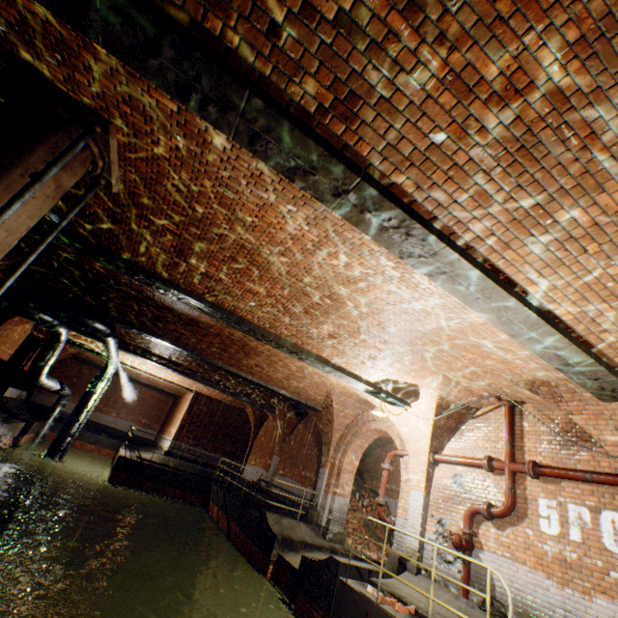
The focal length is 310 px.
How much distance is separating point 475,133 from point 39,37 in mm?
4355

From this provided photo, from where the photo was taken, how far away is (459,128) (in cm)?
273

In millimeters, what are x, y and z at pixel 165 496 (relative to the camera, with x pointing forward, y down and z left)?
(15945, 9692, 7400)

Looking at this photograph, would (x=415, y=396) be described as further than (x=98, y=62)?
Yes

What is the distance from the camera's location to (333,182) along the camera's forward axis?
3199 mm

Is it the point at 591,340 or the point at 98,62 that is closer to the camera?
the point at 98,62

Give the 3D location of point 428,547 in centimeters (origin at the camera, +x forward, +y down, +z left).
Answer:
(796, 613, -307)

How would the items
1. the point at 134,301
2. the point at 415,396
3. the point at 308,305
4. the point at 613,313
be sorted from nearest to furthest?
the point at 613,313 < the point at 308,305 < the point at 415,396 < the point at 134,301

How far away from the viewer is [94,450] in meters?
22.8

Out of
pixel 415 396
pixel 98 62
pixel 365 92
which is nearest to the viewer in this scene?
pixel 365 92

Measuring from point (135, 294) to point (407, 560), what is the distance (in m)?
10.4

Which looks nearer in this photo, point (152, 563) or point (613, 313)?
point (613, 313)

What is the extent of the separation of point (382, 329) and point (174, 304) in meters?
5.94

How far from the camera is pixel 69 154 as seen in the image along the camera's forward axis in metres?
3.68

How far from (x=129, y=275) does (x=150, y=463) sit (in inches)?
526

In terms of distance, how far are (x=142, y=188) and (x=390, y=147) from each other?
3.99 m

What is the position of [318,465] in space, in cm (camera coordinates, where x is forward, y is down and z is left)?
(1358, 690, -40)

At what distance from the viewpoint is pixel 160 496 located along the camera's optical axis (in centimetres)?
1588

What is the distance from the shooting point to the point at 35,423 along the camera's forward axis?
17266 millimetres

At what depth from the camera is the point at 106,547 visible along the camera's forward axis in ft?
47.0

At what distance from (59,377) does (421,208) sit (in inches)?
1218

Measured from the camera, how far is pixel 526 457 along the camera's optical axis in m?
7.05

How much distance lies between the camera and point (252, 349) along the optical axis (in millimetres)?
10344
